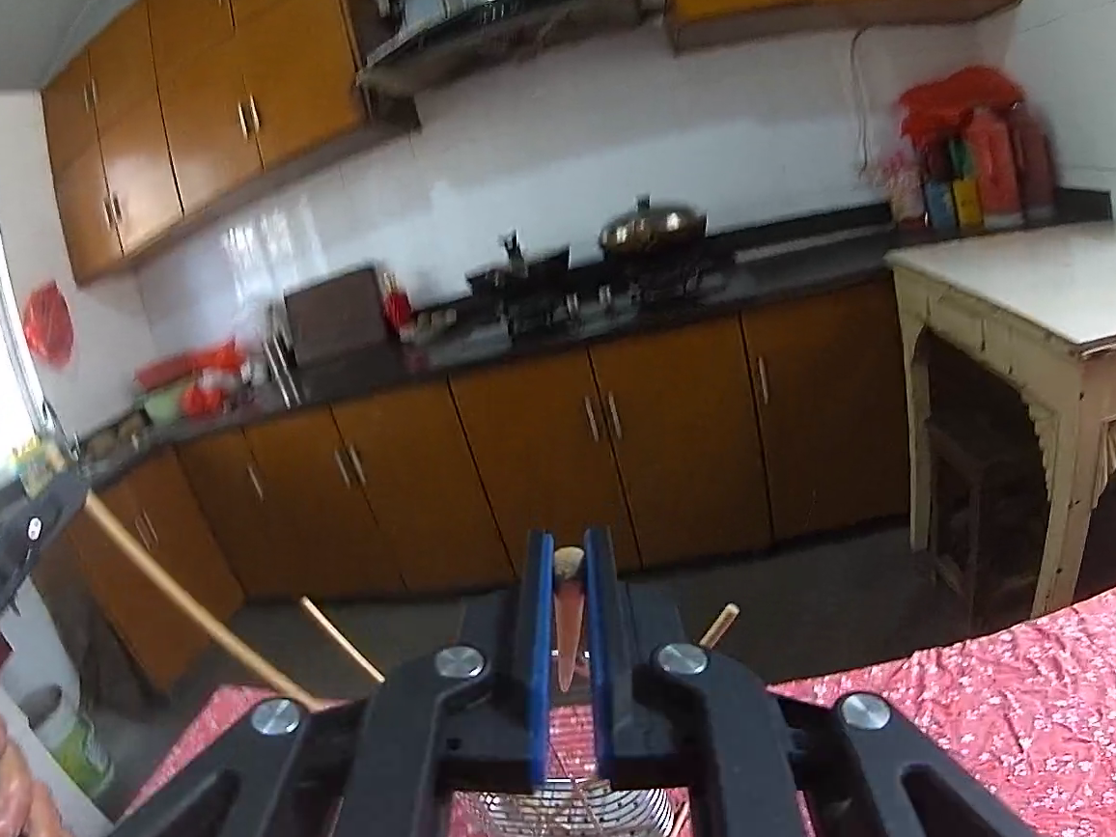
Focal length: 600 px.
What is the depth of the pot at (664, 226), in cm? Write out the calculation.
True size ≈ 28.7 cm
Opposite edges: (599, 233), (704, 213)
Size in pixels = √((704 - 599)² + (233 - 213)²) = 107 px
Distance = focal length × true size / size in pixels = 600 × 28.7 / 107 = 160.9 cm
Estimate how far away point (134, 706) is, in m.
1.418
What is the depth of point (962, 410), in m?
1.132
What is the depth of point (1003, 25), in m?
1.220
